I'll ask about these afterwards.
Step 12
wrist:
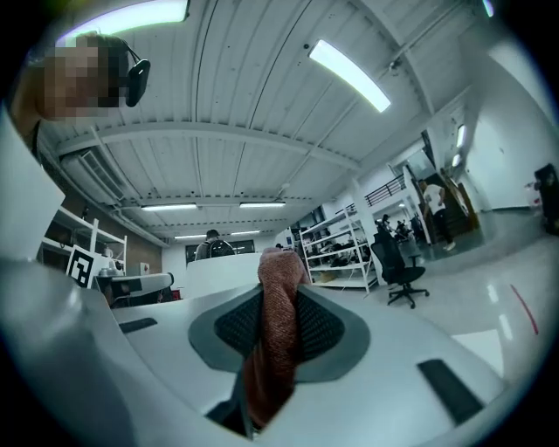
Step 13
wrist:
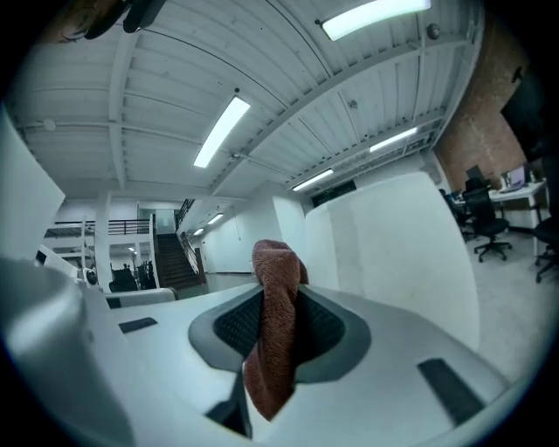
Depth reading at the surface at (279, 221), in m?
3.43 meters
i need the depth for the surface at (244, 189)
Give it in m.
3.72 meters
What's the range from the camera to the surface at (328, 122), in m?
1.97 meters
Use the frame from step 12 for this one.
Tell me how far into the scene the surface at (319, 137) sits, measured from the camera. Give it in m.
2.03 meters
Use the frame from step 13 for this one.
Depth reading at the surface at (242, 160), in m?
2.26 meters
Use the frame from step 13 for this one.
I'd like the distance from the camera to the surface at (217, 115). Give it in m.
1.40 meters
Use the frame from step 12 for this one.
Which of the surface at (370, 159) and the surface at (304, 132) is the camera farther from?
the surface at (370, 159)
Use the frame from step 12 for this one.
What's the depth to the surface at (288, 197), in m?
4.04 meters
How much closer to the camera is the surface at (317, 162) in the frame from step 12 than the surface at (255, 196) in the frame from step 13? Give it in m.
1.19 meters
